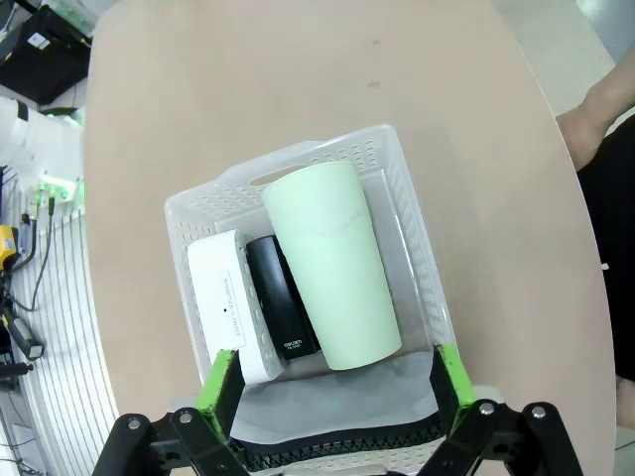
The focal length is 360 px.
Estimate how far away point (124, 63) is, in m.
0.37
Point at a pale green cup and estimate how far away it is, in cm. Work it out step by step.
Position in the image: (316, 205)
Edges: (296, 281), (378, 250)
Size in the image = √((378 − 296)² + (281 − 250)²) = 88 px
Physical size ≈ 6.7 cm
Distance = focal length × physical size ÷ size in the image = 360 × 6.7 ÷ 88 = 27.4 cm
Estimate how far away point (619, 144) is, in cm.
28.3
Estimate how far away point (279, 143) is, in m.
0.34
